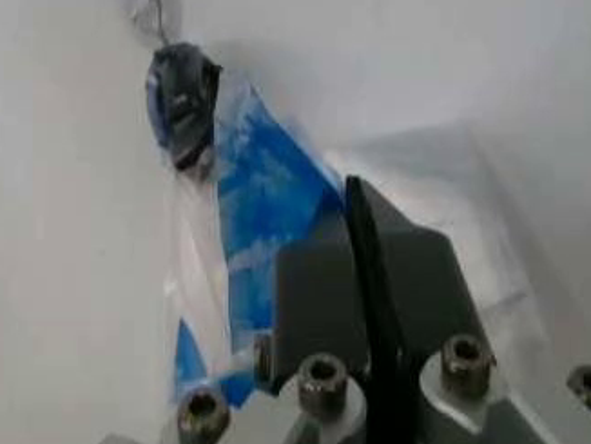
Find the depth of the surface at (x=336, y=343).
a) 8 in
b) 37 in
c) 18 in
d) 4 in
d
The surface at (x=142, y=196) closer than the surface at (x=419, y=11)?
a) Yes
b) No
b
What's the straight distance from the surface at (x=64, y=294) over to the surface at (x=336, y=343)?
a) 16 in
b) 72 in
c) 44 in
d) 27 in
a
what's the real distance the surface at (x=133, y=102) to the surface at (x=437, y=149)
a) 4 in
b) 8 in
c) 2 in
b
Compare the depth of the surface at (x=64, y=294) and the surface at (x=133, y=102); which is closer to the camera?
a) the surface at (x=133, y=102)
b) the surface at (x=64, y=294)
a
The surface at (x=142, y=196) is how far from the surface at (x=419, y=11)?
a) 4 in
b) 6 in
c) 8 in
c
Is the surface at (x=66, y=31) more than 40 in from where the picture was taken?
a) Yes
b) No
b
